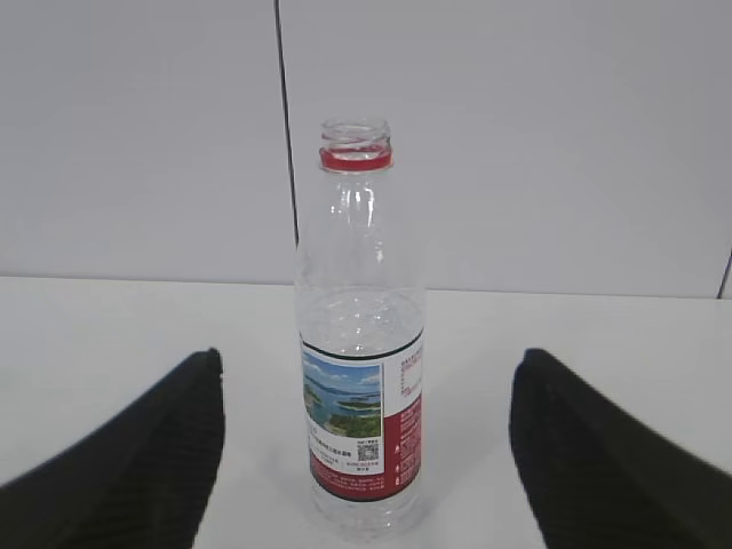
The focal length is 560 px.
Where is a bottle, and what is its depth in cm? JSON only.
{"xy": [359, 291], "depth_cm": 24.6}
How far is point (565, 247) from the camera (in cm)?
51.6
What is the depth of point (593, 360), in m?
0.444
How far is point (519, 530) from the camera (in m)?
0.311
